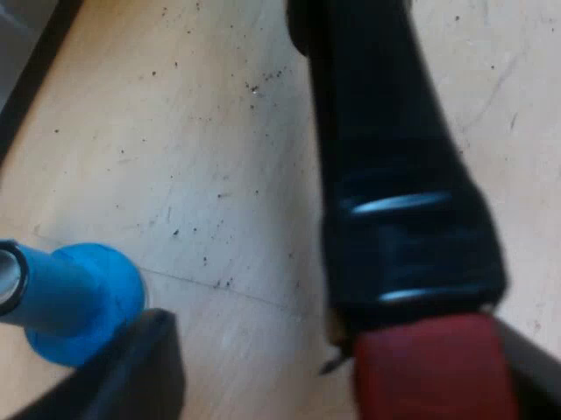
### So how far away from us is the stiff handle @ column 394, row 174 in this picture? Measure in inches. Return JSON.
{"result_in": 3.2}

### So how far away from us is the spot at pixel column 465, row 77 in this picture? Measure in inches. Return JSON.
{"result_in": 9.6}

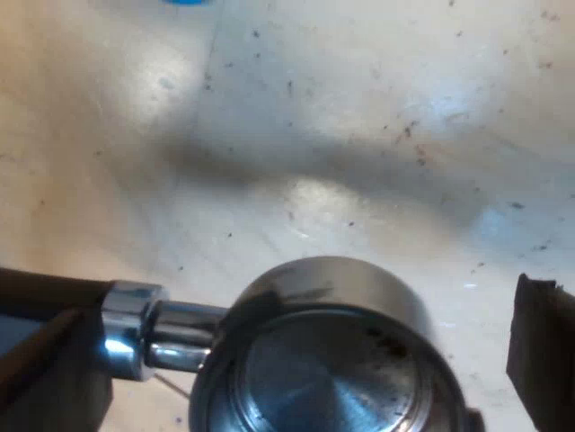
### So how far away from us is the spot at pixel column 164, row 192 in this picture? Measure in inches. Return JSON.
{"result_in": 10.9}

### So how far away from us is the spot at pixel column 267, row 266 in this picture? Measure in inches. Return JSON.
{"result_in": 10.5}

